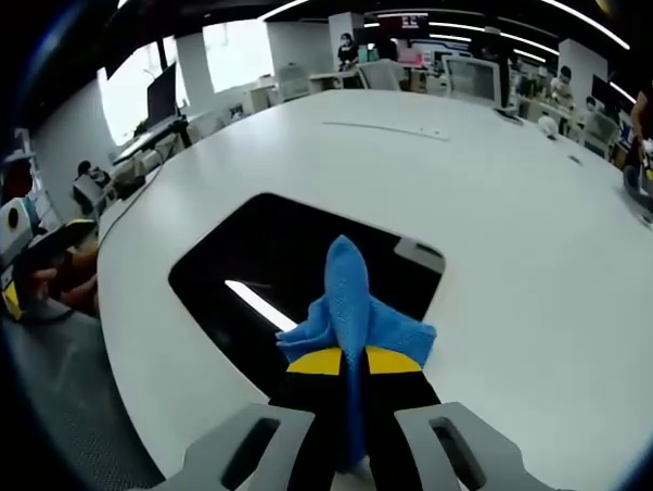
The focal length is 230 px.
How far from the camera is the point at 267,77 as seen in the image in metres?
3.152

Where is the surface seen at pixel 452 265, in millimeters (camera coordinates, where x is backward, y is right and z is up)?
(-165, 101, -16)

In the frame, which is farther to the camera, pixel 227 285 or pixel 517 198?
pixel 517 198

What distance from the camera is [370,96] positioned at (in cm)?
76.0

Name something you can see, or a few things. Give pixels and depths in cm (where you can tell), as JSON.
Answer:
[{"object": "mirror", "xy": [264, 273]}, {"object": "cleaning cloth", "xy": [353, 304], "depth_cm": 11.7}]

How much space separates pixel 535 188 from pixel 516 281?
0.207 m

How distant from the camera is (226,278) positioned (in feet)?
0.606

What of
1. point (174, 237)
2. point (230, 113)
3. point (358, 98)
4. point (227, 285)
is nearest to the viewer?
point (227, 285)

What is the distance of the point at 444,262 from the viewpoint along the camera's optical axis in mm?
161

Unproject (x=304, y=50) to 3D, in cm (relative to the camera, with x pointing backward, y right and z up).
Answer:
(-411.2, -64.2, 475.2)

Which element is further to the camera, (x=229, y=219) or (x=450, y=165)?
(x=450, y=165)

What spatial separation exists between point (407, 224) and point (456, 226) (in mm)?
49

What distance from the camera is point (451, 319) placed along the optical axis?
134 mm

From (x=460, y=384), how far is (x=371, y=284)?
0.093m

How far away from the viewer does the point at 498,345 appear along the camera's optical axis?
112 millimetres

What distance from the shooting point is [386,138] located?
37.7 centimetres

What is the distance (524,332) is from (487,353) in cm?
3.8

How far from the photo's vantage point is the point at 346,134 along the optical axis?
41.2 cm
